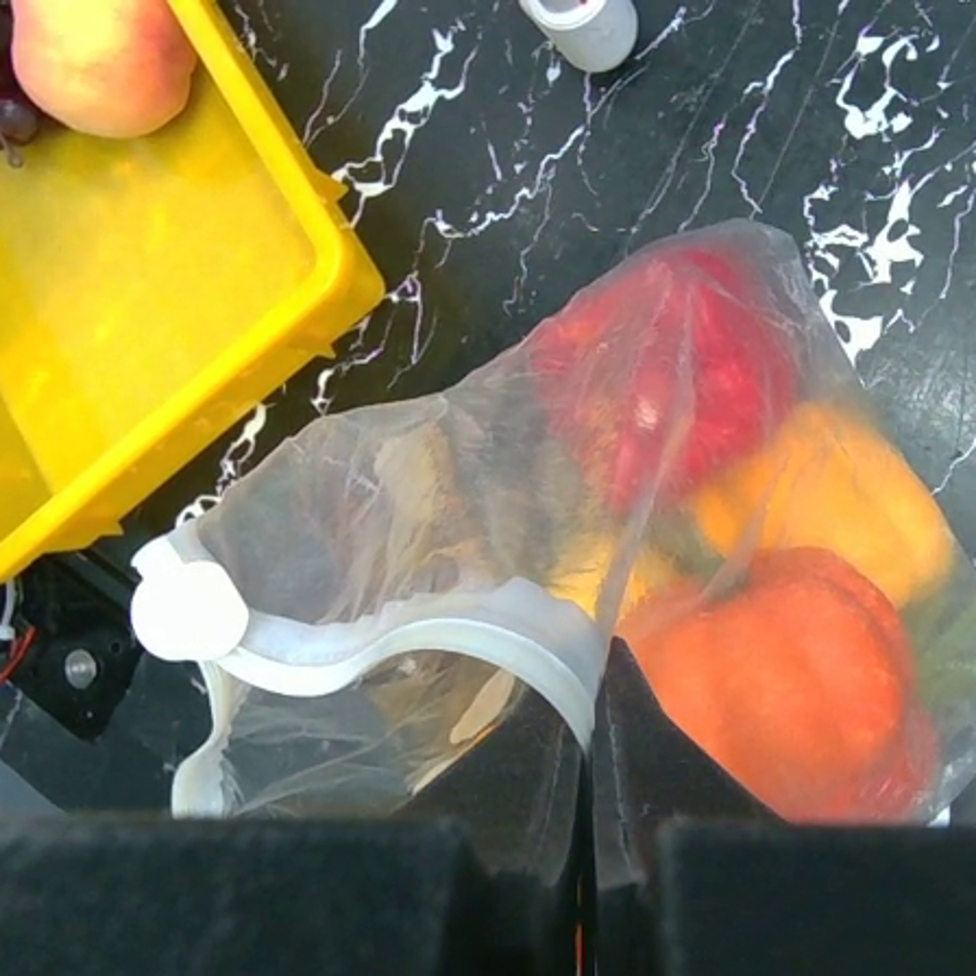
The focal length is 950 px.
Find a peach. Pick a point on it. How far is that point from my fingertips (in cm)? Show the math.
Where the fingertips would meet: at (588, 653), depth ≈ 14.9 cm
Peach: at (101, 53), depth ≈ 39.7 cm
Ahead = object depth - fingertip depth = 39.7 - 14.9 = 24.8 cm
Right of the fingertips ≈ -21.0 cm
Down from the fingertips ≈ -22.3 cm
Distance = √(ahead² + right² + down²) = √(24.8² + (-21.0)² + (-22.3)²) = 39.4 cm
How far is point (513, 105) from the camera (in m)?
0.411
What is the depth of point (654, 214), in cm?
39.2
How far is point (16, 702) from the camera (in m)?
0.505
